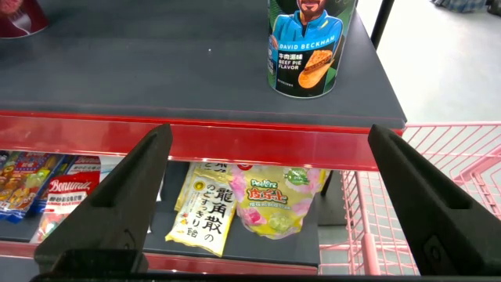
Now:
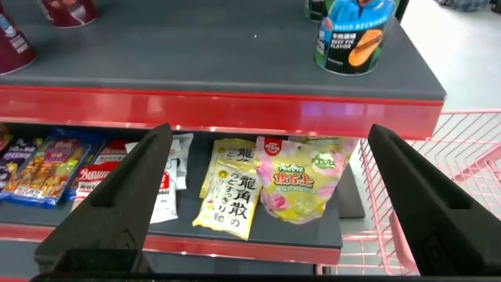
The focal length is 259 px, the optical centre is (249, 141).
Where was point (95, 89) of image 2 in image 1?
[20, 112]
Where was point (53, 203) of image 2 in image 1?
[20, 216]
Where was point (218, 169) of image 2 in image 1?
[195, 180]
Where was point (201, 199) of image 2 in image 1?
[176, 212]
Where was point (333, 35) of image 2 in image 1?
[280, 55]
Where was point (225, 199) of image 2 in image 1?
[199, 212]
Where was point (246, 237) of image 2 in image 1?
[220, 254]
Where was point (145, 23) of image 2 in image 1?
[97, 34]
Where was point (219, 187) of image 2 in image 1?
[194, 200]
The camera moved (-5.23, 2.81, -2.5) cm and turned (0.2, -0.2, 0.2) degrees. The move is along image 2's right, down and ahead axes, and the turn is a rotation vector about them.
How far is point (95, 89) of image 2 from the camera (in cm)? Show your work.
Same point in image 1: (20, 112)
Lens distortion: small
Corrected for the turn = (20, 112) rotated by (-0.2, 0.2, -0.2) degrees = (22, 114)
Disparity in x = 22 - 95 = -73 px
Pixels from centre = 22 - 249 = -227 px
Depth = (focal length * move right - pixels from centre * move ahead) / disparity = (259 * (-5.23) - (-227) * (-2.5)) / (-73) = (-1354.57 - 567.5) / (-73) = -1922.07 / (-73) = 26.3 cm
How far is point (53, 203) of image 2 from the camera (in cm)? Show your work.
Same point in image 1: (20, 216)
Lens distortion: small
Corrected for the turn = (20, 216) rotated by (-0.2, 0.2, -0.2) degrees = (22, 218)
Disparity in x = 22 - 53 = -31 px
Pixels from centre = 22 - 249 = -227 px
Depth = (focal length * move right - pixels from centre * move ahead) / disparity = (259 * (-5.23) - (-227) * (-2.5)) / (-31) = (-1354.57 - 567.5) / (-31) = -1922.07 / (-31) = 62.0 cm
